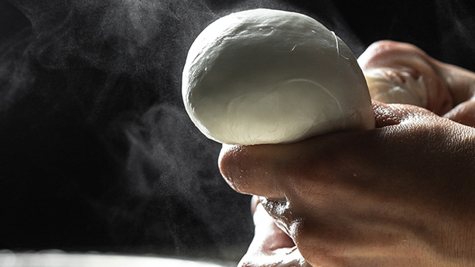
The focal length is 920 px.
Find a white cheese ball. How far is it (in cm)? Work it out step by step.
Location: (273, 80)
Edges: (183, 71), (367, 90)
Size in pixels = √((367 - 183)² + (90 - 71)²) = 185 px
True size ≈ 7.0 cm
Depth = focal length · true size / size in pixels = 920 · 7.0 / 185 = 34.8 cm
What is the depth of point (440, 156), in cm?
34.6
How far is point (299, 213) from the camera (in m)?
0.355
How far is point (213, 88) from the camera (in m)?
0.346
